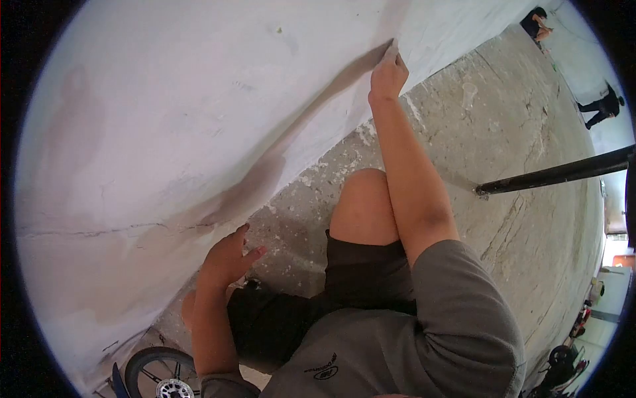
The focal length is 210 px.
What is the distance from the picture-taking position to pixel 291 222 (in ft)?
2.410

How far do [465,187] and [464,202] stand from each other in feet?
0.221

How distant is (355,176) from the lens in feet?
1.127

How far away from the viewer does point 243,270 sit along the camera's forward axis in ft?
1.124

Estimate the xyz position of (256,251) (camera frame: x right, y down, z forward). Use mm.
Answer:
(-138, 95, 368)

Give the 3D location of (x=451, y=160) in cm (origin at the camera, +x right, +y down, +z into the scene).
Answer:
(55.4, -18.9, 79.4)

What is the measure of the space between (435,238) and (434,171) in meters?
0.100

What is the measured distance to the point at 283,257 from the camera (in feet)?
2.355

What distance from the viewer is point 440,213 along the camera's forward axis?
0.261 meters

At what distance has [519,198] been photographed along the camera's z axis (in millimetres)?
784

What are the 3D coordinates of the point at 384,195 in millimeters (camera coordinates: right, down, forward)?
(88, -10, 317)

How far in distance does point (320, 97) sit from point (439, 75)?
0.877 m

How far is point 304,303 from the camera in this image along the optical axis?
18.83 inches

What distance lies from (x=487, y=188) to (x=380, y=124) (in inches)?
28.14

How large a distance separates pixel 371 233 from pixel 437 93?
35.50 inches

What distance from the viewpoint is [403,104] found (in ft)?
2.572

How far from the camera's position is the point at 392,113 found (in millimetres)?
294

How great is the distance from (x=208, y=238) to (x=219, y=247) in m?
0.215
